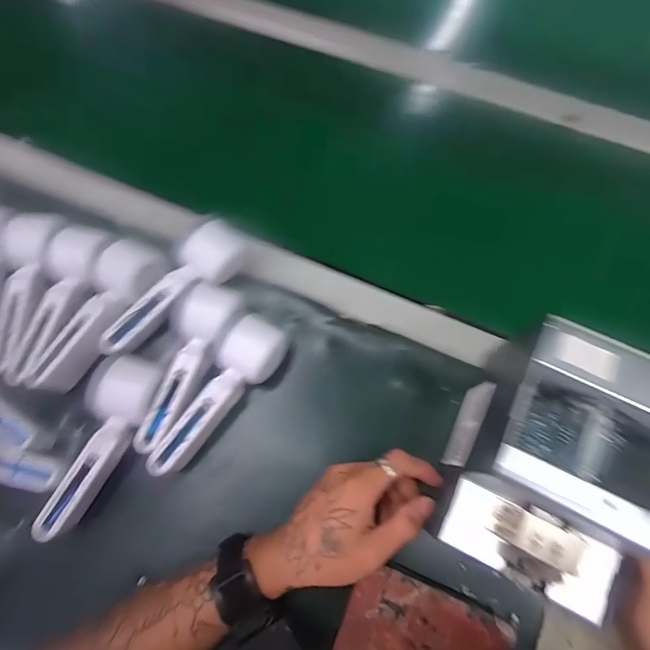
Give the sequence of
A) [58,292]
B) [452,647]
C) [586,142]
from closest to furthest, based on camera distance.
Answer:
1. [452,647]
2. [58,292]
3. [586,142]

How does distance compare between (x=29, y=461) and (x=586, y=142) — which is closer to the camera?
(x=29, y=461)

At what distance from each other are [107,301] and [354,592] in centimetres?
35.6

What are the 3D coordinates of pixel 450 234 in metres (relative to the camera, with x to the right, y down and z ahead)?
(0.184, -0.134, 0.627)

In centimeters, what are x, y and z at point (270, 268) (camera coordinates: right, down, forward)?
(-6.0, -6.3, 46.9)

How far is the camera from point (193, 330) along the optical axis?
1.360 feet

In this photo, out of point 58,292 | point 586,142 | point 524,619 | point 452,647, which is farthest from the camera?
point 586,142

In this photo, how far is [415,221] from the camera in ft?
2.051

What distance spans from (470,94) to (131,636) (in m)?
0.691

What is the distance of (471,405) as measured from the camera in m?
0.395

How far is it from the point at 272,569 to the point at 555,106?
24.77 inches

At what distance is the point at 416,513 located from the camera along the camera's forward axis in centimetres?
34.7

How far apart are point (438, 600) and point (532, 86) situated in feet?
2.016

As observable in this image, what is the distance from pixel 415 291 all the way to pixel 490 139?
0.230m

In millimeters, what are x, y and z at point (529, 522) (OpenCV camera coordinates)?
(148, 142, 307)

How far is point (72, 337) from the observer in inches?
16.31

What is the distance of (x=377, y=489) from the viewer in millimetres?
344

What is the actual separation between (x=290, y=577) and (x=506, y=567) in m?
0.165

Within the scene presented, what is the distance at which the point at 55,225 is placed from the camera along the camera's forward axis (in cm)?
43.9

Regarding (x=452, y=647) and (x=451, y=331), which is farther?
(x=451, y=331)

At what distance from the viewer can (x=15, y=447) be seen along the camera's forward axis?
38.1 centimetres

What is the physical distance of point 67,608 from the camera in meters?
0.437
